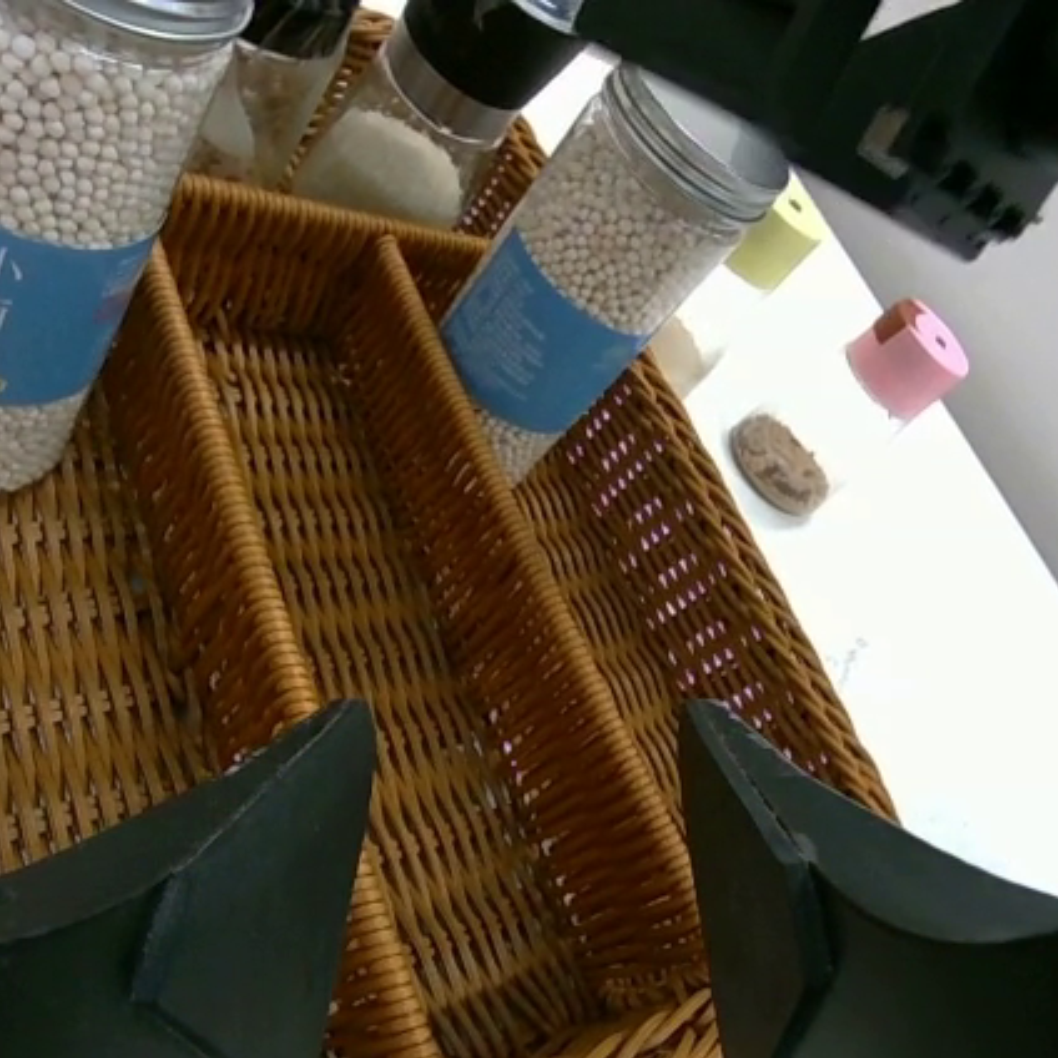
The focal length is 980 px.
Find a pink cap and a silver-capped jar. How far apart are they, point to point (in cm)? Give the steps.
Pink cap: pixel (907, 360), depth ≈ 43.8 cm
Silver-capped jar: pixel (657, 180), depth ≈ 25.8 cm
Difference in the image plane ≈ 13.2 cm
Depth difference = 43.8 - 25.8 = 18.0 cm
Straight-line distance = √(difference in the image plane² + depth difference²) = √(13.2² + 18.0²) = 22.3 cm
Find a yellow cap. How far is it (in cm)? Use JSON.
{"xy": [779, 243], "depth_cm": 41.9}
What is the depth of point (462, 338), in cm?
31.5
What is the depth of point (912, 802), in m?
0.442
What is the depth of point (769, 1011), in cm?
9.0
